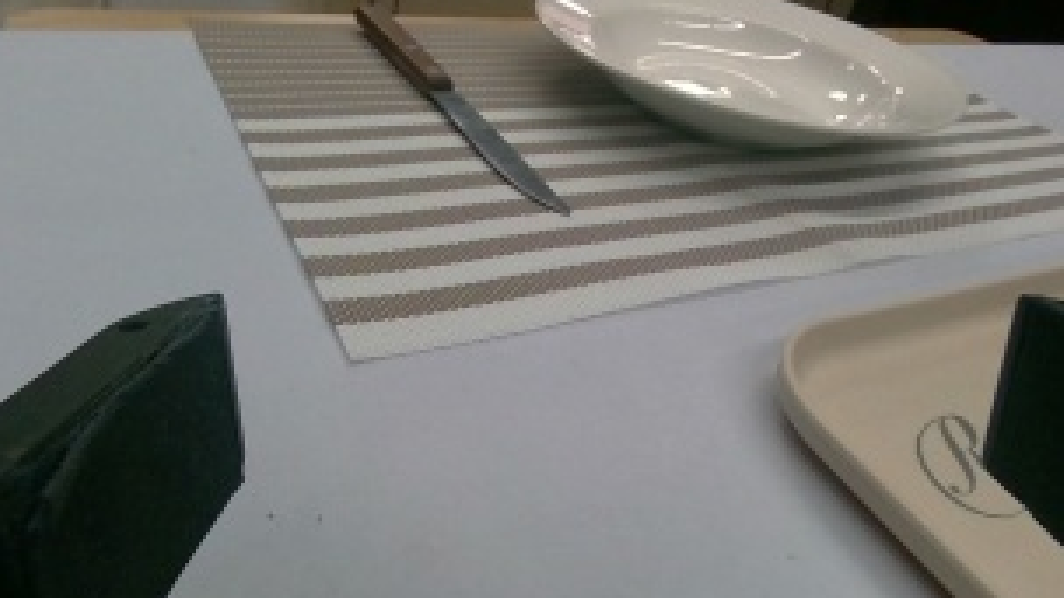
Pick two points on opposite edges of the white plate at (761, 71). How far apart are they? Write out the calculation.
Physical span ≈ 19.1 cm
Opposite edges: (543, 22), (955, 117)
Span in pixels = √((955 - 543)² + (117 - 22)²) = 423 px
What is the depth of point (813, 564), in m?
0.166
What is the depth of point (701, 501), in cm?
17.7
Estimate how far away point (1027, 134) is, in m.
0.445
